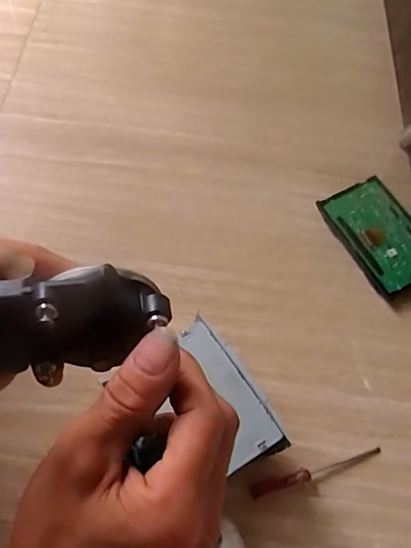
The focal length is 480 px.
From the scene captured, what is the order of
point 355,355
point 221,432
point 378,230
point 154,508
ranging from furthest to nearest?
point 378,230, point 355,355, point 221,432, point 154,508

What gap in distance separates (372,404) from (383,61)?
0.750 metres

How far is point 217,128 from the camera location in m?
0.970

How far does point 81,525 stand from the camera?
178 millimetres

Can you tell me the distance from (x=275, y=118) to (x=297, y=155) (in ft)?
0.375

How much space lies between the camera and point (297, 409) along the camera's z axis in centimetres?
68.2

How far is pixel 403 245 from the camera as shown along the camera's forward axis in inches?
31.72

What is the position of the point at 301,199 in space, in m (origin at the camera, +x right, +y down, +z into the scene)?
(0.166, -0.129, 0.876)

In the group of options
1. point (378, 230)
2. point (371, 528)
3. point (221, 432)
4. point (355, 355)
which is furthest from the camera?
point (378, 230)

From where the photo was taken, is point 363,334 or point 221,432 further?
point 363,334

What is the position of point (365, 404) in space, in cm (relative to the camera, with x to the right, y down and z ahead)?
(22.4, 18.6, 69.5)

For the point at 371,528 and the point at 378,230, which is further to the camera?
the point at 378,230

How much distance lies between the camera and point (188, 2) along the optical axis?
46.16 inches

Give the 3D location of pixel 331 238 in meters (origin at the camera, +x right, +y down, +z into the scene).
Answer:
(0.211, -0.058, 0.842)

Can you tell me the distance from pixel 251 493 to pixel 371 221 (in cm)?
48.0

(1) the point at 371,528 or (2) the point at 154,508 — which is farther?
(1) the point at 371,528

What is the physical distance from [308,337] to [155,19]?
81.7cm

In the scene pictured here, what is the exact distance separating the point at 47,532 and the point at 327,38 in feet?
3.887

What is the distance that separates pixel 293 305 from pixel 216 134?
1.282 feet

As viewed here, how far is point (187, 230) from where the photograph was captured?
32.61 inches

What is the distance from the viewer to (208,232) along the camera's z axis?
32.70 inches

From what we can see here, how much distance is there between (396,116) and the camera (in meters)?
1.020

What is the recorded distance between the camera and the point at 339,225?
2.764 ft
